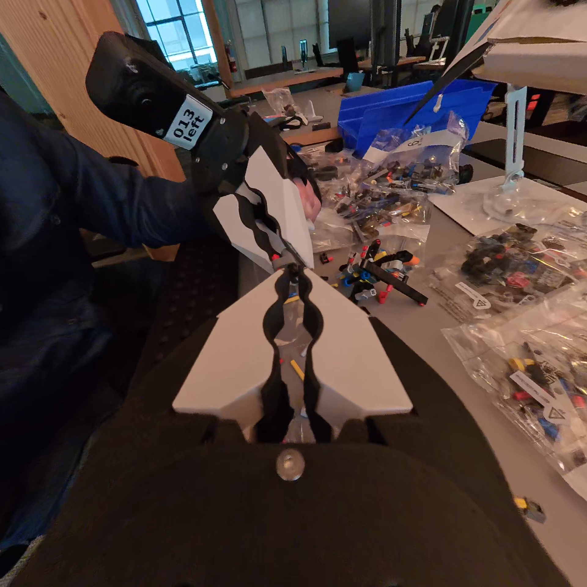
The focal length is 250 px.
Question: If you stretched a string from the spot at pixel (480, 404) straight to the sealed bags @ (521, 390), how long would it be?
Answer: about 3.1 cm

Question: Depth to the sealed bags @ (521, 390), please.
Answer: about 18.6 cm

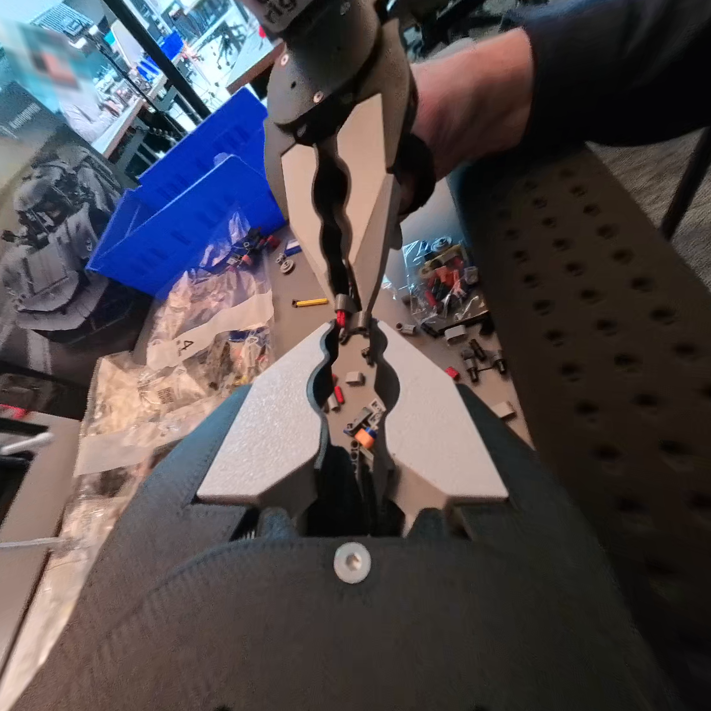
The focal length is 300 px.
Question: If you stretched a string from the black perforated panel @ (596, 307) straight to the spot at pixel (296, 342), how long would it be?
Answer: about 23.7 cm

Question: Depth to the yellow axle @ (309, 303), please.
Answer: about 31.1 cm

